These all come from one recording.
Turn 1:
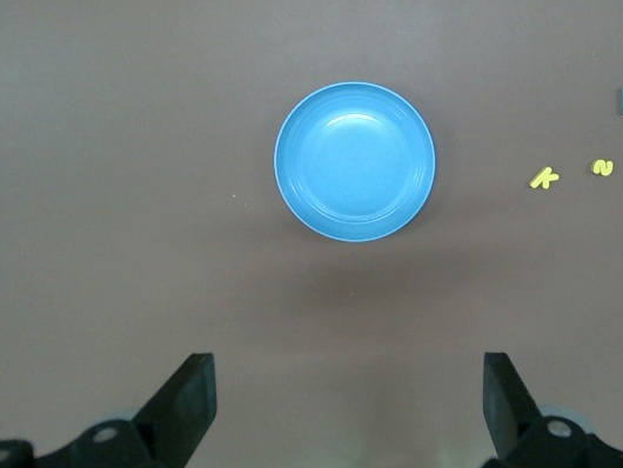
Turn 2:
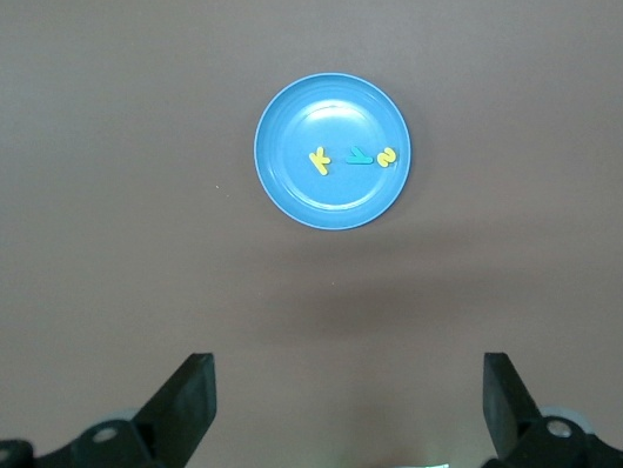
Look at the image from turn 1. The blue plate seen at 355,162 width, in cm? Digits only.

20.0

